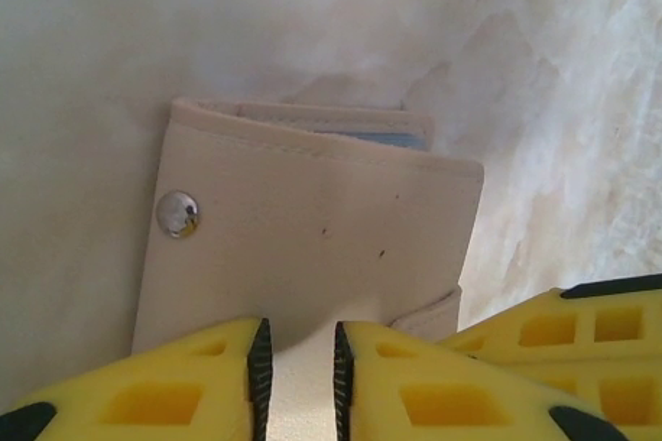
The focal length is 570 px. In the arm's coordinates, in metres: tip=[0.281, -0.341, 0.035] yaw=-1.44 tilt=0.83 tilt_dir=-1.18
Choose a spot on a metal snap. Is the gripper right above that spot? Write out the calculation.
Metal snap: at (178, 213)
Spot straight below the gripper: (284, 336)
Gap right in the image ~ -0.015 m
Gap up in the image ~ 0.025 m
Image right, in the arm's axes = (cos(yaw), sin(yaw)) = (cos(-1.44), sin(-1.44)) = (0.130, -0.991)
Image up, in the arm's axes = (-sin(yaw), cos(yaw)) = (0.991, 0.130)
Move = gap right * image right + gap up * image up = -0.015 * (0.130, -0.991) + 0.025 * (0.991, 0.130) = (0.023, 0.018) m
New position = tip + move = (0.281, -0.341) + (0.023, 0.018) = (0.304, -0.323) m
Length of the move = sqrt(0.023**2 + 0.018**2) = 0.029 m
Lined up (within 0.02 m)? 0.029 >= 0.02, so no
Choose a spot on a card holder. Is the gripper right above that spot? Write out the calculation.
Card holder: at (307, 221)
Spot straight below the gripper: (284, 336)
Gap right in the image ~ 0.005 m
Gap up in the image ~ 0.021 m
Image right, in the arm's axes = (cos(yaw), sin(yaw)) = (cos(-1.44), sin(-1.44)) = (0.130, -0.991)
Image up, in the arm's axes = (-sin(yaw), cos(yaw)) = (0.991, 0.130)
Move = gap right * image right + gap up * image up = 0.005 * (0.130, -0.991) + 0.021 * (0.991, 0.130) = (0.021, -0.002) m
New position = tip + move = (0.281, -0.341) + (0.021, -0.002) = (0.302, -0.343) m
Length of the move = sqrt(0.021**2 + (-0.002)**2) = 0.021 m
Lined up (within 0.02 m)? 0.021 >= 0.02, so no
